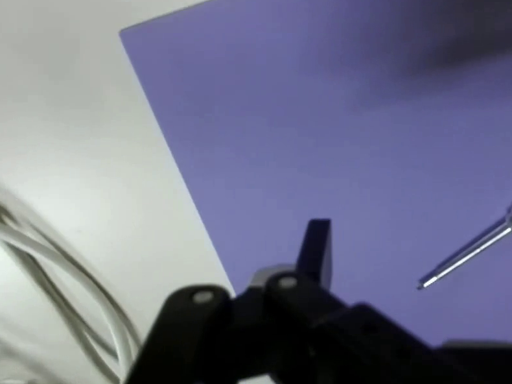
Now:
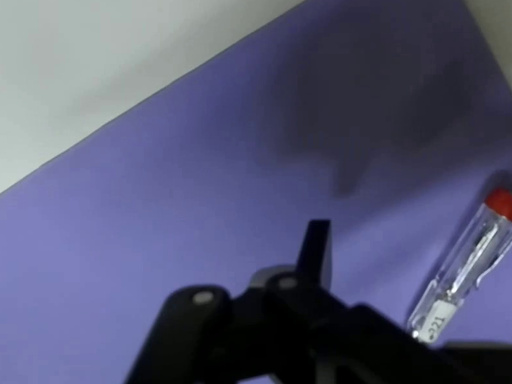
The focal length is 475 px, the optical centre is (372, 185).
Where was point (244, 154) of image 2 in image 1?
[436, 22]
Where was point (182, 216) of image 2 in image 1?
[366, 59]
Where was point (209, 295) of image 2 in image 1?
on the gripper
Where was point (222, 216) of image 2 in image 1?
[397, 70]
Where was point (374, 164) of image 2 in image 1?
out of view
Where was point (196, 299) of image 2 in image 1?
on the gripper
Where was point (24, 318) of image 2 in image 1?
[222, 100]
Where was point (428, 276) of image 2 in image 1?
out of view
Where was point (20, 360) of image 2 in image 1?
[208, 132]
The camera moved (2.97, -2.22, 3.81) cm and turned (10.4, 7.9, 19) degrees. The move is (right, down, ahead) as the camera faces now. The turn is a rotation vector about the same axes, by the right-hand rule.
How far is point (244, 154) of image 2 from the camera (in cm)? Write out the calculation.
Match in image 1: (436, 22)
Lens distortion: small
Corrected for the turn = (436, 22) rotated by (-10.4, -7.9, -19) degrees = (330, 112)
Disparity in x = 330 - 244 = 86 px
Pixels from centre = 330 - 372 = -42 px
Depth = (focal length * move right - pixels from centre * move ahead) / disparity = (475 * 2.97 - (-42) * 3.81) / 86 = (1410.75 - (-160.02)) / 86 = 1570.77 / 86 = 18.3 cm
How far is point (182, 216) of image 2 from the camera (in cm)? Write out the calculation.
Match in image 1: (366, 59)
Lens distortion: small
Corrected for the turn = (366, 59) rotated by (-10.4, -7.9, -19) degrees = (276, 165)
Disparity in x = 276 - 182 = 94 px
Pixels from centre = 276 - 372 = -96 px
Depth = (focal length * move right - pixels from centre * move ahead) / disparity = (475 * 2.97 - (-96) * 3.81) / 94 = (1410.75 - (-365.76)) / 94 = 1776.51 / 94 = 18.9 cm
